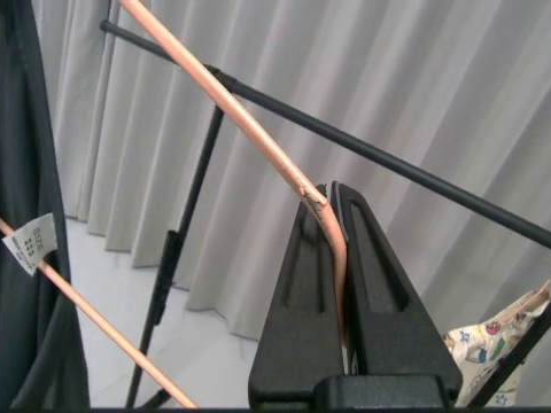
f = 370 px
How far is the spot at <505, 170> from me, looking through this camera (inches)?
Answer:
38.7 in
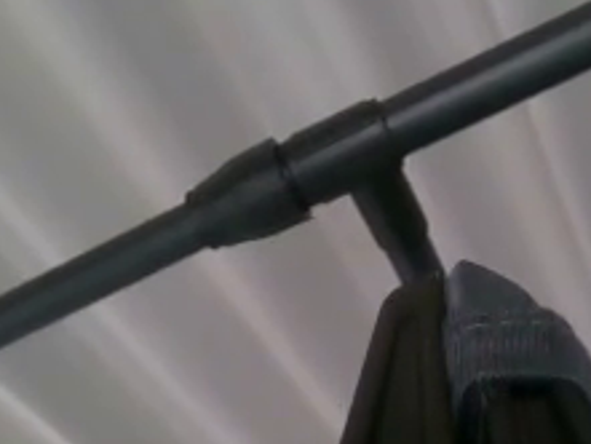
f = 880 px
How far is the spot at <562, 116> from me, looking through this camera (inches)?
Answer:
40.1 in
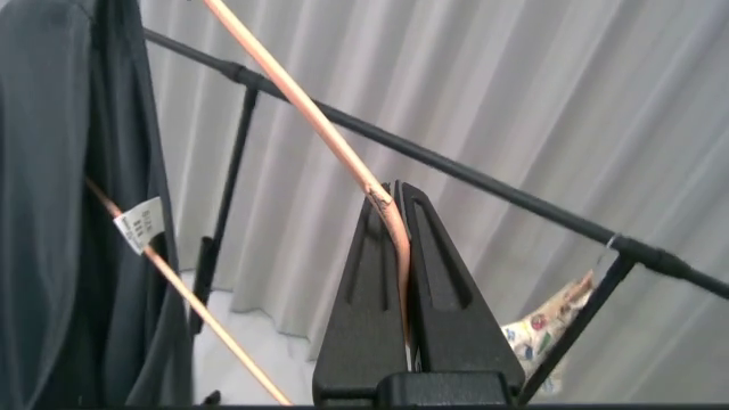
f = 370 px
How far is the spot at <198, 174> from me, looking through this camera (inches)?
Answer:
61.6 in
